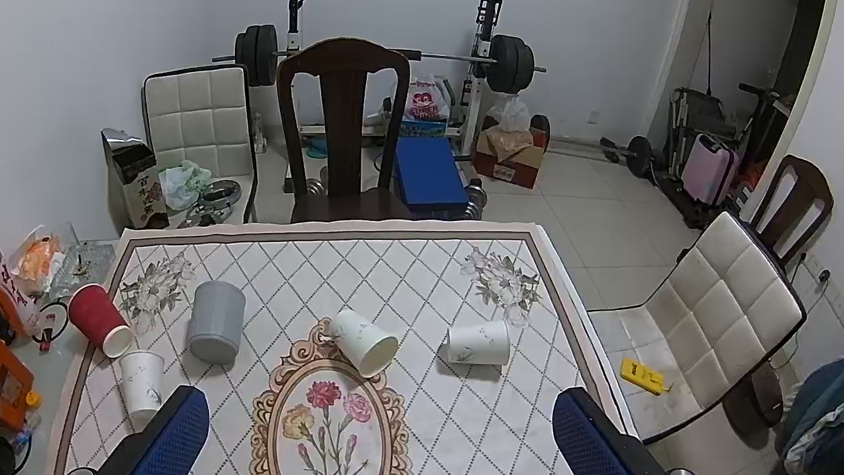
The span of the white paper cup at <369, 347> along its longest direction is 4 in.
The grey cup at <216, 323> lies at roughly 22 in from the camera.
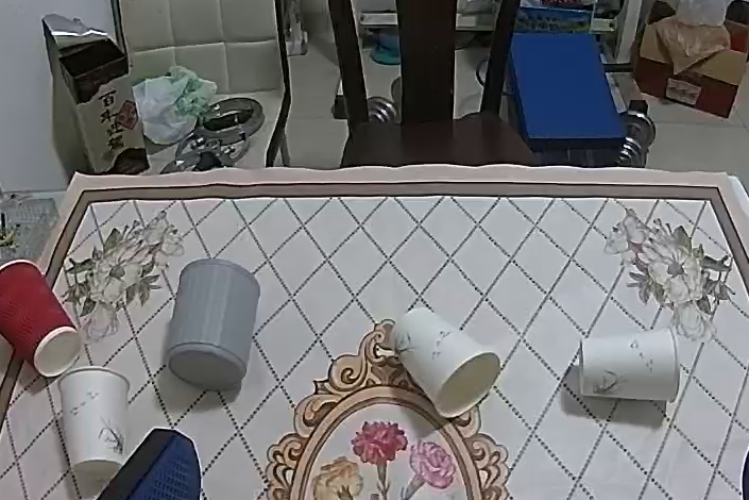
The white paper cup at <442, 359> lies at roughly 22 in from the camera.
